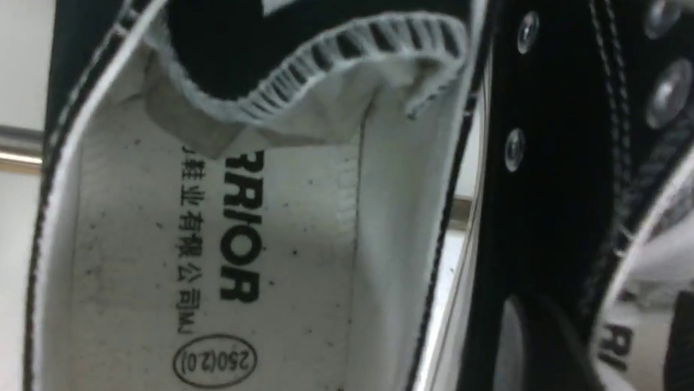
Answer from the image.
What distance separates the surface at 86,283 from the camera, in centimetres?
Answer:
14.0 cm
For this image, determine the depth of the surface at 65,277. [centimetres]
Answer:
13.1 cm
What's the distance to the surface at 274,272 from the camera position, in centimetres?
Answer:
14.9 cm
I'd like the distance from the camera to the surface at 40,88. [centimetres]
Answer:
24.1 cm
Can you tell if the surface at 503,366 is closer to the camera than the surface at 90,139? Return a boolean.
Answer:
true
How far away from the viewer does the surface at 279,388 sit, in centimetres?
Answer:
14.8 cm
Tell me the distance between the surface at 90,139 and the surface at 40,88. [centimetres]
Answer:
11.8 cm
